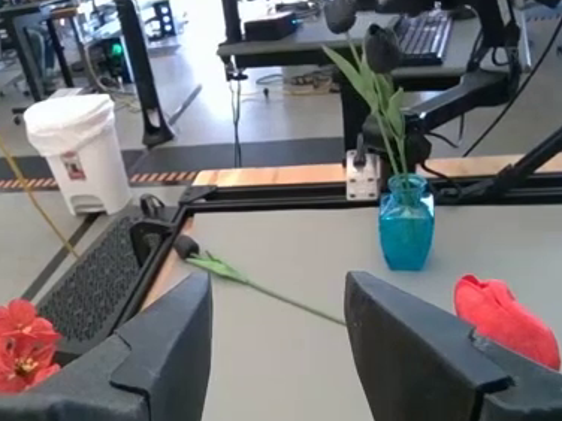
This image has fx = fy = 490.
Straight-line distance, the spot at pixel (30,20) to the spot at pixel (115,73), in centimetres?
Roughly 109.2 centimetres.

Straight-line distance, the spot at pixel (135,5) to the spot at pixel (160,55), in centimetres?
Roughly 206.6 centimetres.

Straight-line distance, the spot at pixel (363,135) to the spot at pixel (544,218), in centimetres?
Roughly 28.5 centimetres.

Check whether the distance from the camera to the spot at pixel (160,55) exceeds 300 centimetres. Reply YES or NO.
YES.

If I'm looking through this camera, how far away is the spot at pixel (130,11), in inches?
Roughly 122.7 inches.

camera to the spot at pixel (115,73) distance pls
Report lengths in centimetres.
447.8 centimetres.

